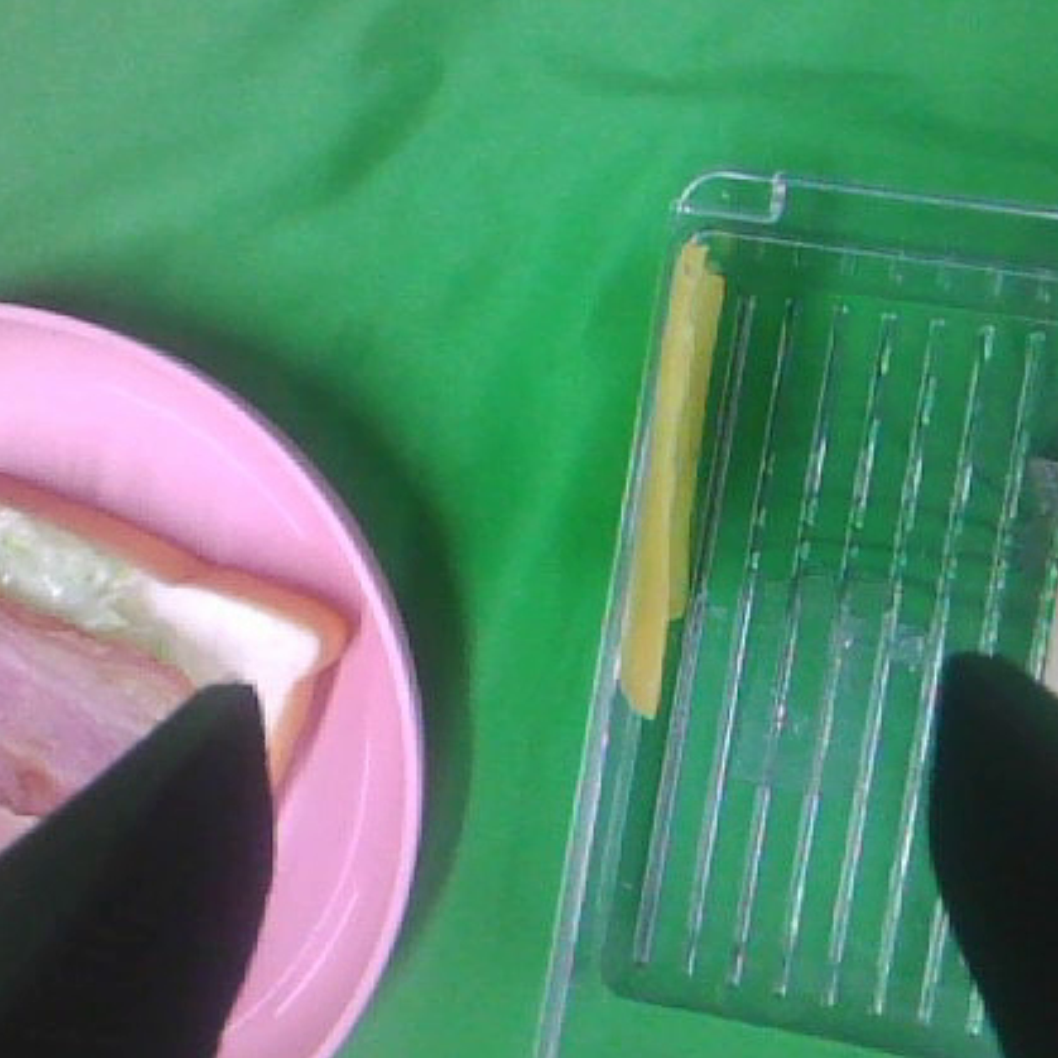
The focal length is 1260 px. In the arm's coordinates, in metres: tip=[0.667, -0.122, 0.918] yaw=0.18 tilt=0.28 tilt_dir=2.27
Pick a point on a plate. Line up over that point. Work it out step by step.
Plate: at (51, 400)
Going straight down, the gripper lands at: (654, 529)
Error right in the image: about -0.149 m
Error up in the image: about 0.016 m
Image right, in the arm's axes = (cos(yaw), sin(yaw)) = (cos(0.18), sin(0.18)) = (0.984, 0.179)
Image up, in the arm's axes = (-sin(yaw), cos(yaw)) = (-0.179, 0.984)
Move = error right * image right + error up * image up = -0.149 * (0.984, 0.179) + 0.016 * (-0.179, 0.984) = (-0.149, -0.011) m
Target = tip + move = (0.667, -0.122) + (-0.149, -0.011) = (0.518, -0.133) m
Length of the move = sqrt((-0.149)^2 + (-0.011)^2) = 0.149 m
Already lined up (within 0.02 m)? 0.149 >= 0.02, so no
